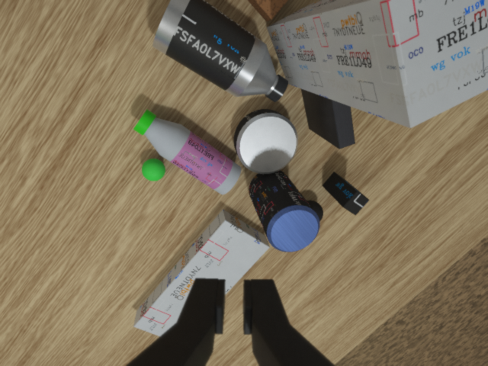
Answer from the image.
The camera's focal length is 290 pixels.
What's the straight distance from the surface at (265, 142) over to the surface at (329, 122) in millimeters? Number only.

85

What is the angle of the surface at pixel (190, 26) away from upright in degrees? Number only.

85

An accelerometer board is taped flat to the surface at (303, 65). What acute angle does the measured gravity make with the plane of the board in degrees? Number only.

0

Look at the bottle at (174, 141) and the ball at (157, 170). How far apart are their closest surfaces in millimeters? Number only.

12

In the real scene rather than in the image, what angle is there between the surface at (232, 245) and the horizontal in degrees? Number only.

0

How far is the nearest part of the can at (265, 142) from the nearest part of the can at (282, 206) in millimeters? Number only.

5

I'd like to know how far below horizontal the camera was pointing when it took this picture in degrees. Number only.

63

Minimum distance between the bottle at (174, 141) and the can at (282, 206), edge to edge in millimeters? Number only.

34

